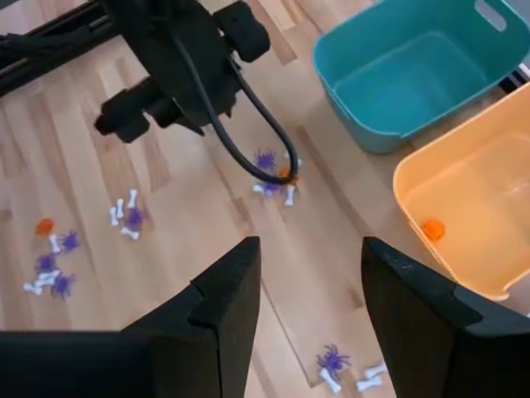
**Question:** Looking at this photo, which direction (right or left) should the gripper shift to line up with the teal bin at [375, 93]?
**Answer:** right

**Question:** As seen in this image, should the gripper go up or down to move away from the teal bin at [375, 93]?
**Answer:** down

